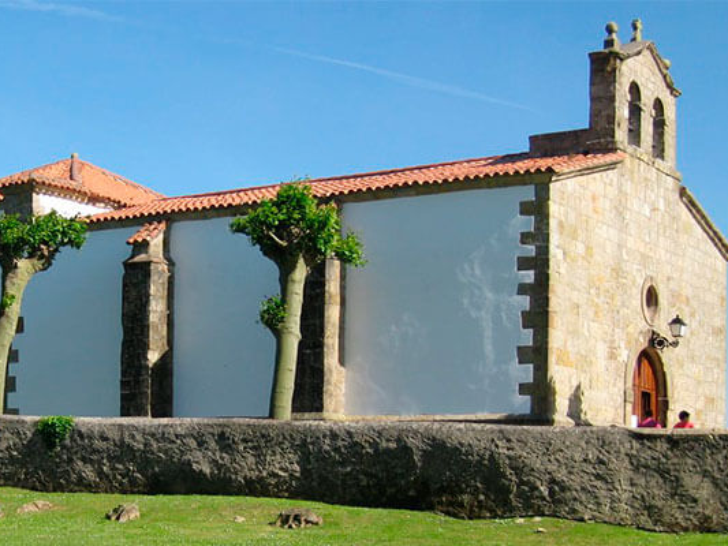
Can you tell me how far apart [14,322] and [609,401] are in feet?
38.7

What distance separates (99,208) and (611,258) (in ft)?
40.7

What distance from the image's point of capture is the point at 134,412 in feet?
87.1

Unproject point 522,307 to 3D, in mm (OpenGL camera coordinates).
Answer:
(2745, -604, -23065)

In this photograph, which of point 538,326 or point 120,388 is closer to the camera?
point 538,326

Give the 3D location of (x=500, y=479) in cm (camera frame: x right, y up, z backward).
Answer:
(180, -273, -1750)

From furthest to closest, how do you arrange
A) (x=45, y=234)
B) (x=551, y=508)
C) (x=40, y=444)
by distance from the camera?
1. (x=45, y=234)
2. (x=40, y=444)
3. (x=551, y=508)

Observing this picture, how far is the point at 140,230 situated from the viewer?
28161 millimetres

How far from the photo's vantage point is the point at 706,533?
16805 mm

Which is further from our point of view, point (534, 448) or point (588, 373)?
point (588, 373)

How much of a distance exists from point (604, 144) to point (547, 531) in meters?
11.0

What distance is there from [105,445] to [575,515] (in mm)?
7620

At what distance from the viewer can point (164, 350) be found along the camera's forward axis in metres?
27.1

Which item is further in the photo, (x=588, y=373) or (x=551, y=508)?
(x=588, y=373)

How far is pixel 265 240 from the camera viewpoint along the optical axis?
907 inches

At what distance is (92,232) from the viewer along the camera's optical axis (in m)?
28.9

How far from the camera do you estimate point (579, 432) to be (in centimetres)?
1733

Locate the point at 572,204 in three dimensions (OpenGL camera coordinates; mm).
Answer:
(3760, 1243, -23990)

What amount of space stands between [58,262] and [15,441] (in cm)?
817

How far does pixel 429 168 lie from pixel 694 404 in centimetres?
782

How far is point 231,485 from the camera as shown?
1941cm

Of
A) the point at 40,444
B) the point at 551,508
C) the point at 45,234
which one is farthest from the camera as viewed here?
the point at 45,234

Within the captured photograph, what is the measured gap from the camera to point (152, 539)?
16.4 meters
